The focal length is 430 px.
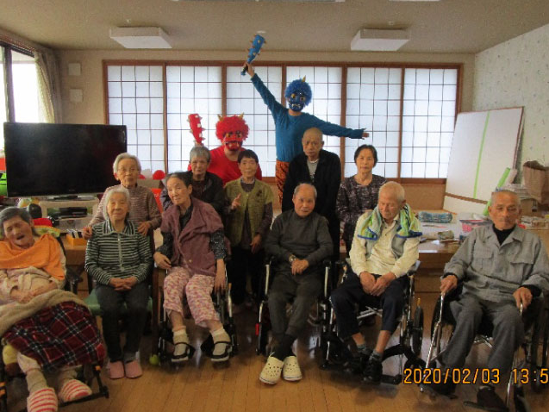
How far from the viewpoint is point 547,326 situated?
2.21 m

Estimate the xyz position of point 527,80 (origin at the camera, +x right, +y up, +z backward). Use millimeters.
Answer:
(3009, 1489, -5127)

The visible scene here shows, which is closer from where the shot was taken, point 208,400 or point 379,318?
point 208,400

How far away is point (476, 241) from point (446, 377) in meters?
0.71

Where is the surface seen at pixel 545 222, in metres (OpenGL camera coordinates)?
(2.17, -0.13, -3.48)

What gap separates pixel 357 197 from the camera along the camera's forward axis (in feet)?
9.20

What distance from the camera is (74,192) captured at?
3838 mm

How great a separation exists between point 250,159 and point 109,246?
3.38 ft

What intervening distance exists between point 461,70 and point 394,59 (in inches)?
41.9

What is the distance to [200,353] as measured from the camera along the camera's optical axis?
103 inches

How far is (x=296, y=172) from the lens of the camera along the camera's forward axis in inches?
116

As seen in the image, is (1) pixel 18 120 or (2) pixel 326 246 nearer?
(2) pixel 326 246

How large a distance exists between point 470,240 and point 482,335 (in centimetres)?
50

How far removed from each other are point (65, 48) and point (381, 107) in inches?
189

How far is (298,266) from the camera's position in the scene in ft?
8.22

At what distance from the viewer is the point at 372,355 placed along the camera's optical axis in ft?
7.27

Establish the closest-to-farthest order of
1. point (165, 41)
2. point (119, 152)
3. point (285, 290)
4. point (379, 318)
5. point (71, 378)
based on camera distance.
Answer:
point (71, 378) < point (285, 290) < point (379, 318) < point (119, 152) < point (165, 41)

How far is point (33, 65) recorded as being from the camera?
6.11 m

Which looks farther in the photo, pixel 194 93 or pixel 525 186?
pixel 194 93

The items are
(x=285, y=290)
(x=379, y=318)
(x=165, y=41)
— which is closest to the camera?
(x=285, y=290)

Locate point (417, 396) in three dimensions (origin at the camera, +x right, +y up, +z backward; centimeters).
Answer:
(72, -96, -218)

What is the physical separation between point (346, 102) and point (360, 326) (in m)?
4.46

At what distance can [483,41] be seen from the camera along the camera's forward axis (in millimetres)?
5701
